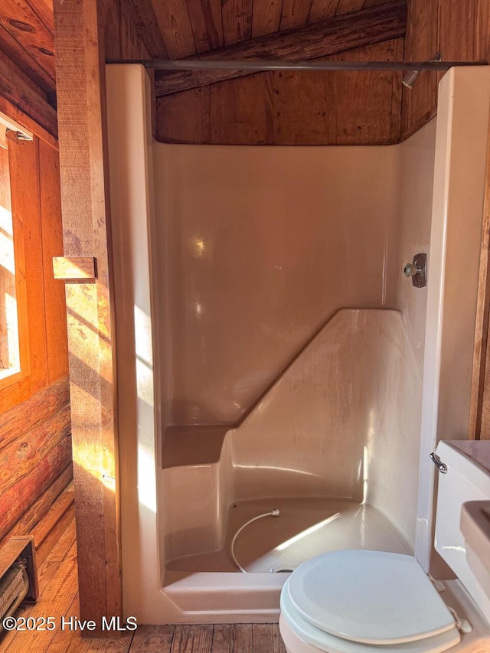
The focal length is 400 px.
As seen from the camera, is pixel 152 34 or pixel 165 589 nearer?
pixel 165 589

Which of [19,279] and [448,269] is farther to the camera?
[19,279]

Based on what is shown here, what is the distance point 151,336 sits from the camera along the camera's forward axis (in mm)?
1442

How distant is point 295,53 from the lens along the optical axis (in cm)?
227

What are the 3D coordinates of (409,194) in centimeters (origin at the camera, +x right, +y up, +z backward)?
(84, 67, -205)

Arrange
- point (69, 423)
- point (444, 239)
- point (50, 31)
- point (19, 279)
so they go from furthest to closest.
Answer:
point (69, 423) > point (19, 279) > point (50, 31) > point (444, 239)

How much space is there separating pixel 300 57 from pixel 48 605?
2.92 metres

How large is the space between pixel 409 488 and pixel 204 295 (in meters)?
1.41

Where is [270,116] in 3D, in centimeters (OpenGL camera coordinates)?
(15, 121, -233)

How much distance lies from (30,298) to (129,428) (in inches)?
48.1

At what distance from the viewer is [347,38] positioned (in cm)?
224

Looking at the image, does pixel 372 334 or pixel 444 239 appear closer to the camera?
pixel 444 239

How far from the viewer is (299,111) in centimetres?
233

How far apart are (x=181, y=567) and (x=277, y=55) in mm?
2645

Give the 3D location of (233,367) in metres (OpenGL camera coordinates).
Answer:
(-0.07, -0.23, -2.34)

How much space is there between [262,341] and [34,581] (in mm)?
1512

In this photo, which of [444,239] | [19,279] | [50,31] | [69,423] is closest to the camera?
[444,239]

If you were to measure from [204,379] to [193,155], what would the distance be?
1246 mm

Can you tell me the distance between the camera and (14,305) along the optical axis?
210 centimetres

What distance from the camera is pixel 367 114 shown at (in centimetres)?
231

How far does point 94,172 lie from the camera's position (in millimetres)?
1330

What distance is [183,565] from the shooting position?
1.71m

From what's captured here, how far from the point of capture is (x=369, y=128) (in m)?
2.32
